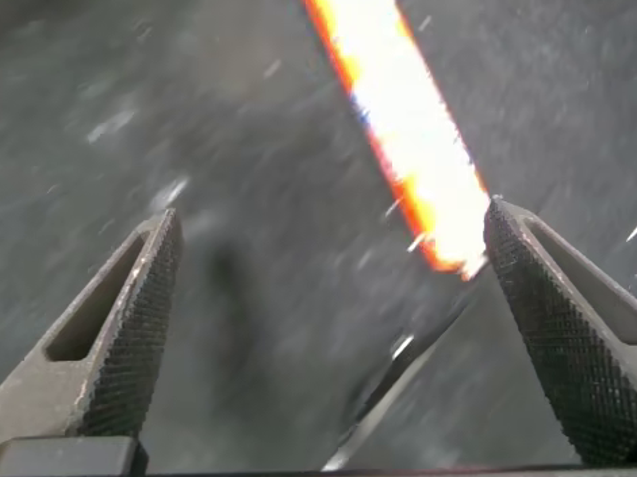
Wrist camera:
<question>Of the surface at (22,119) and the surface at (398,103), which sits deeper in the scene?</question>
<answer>the surface at (398,103)</answer>
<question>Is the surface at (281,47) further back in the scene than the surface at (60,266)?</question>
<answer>yes</answer>
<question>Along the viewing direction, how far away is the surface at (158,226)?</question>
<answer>112 millimetres</answer>
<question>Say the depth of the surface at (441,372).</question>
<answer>178 millimetres</answer>
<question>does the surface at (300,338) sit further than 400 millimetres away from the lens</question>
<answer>no</answer>
